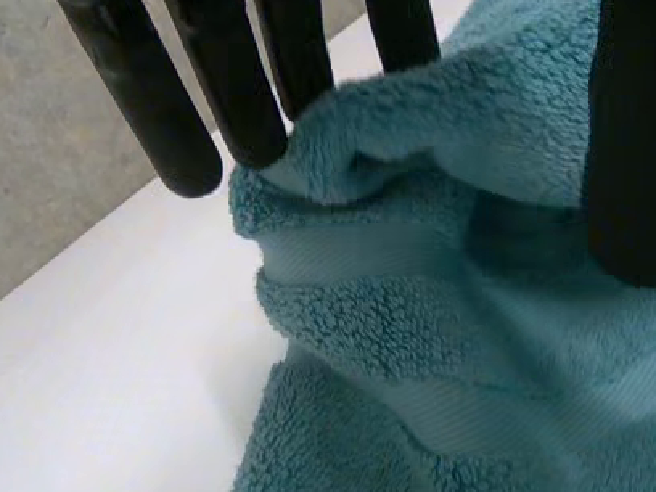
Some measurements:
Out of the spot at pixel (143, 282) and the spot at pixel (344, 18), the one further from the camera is the spot at pixel (344, 18).
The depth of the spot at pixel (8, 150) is 54 centimetres.
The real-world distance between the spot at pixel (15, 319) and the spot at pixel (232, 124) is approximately 45 centimetres.
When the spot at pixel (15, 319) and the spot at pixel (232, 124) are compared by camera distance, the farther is the spot at pixel (15, 319).
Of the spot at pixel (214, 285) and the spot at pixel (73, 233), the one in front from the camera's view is the spot at pixel (214, 285).
